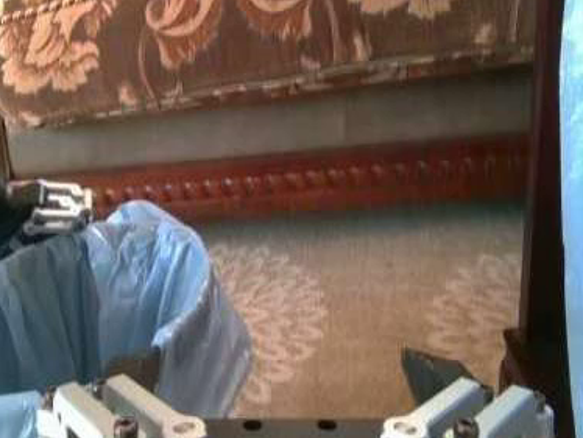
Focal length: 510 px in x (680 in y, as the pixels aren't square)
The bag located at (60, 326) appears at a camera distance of 45.7 centimeters.
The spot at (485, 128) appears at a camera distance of 92.2 centimeters.
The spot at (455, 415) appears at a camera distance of 13.8 centimeters.
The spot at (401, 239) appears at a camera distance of 101.3 centimeters.
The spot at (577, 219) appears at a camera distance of 21.9 centimeters.
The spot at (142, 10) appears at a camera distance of 81.3 centimeters.
